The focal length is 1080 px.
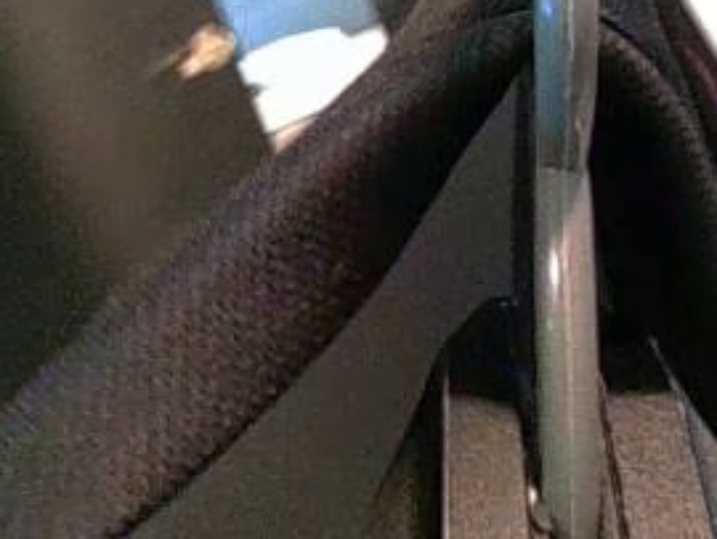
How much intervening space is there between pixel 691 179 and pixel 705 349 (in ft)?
0.053

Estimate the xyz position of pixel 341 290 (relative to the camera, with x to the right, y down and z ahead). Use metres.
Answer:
(-0.001, 0.002, 0.087)

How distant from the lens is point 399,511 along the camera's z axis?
0.078 m

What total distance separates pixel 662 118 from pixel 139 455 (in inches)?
2.10

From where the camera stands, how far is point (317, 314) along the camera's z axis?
86mm

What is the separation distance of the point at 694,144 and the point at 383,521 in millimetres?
46

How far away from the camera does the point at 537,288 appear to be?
0.081 metres

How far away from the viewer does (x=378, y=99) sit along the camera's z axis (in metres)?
0.090

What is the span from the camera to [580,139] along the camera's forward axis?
83 mm

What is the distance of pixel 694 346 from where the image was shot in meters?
0.099

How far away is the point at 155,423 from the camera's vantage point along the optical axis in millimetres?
82

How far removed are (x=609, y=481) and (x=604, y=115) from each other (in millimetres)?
35

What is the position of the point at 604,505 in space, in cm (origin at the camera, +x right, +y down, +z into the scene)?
(1.8, 1.7, 7.7)

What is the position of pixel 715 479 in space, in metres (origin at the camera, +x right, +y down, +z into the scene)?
(0.026, 0.015, 0.077)

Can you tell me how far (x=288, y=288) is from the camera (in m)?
0.085

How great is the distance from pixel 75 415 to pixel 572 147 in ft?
0.140

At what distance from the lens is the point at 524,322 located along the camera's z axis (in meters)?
0.084
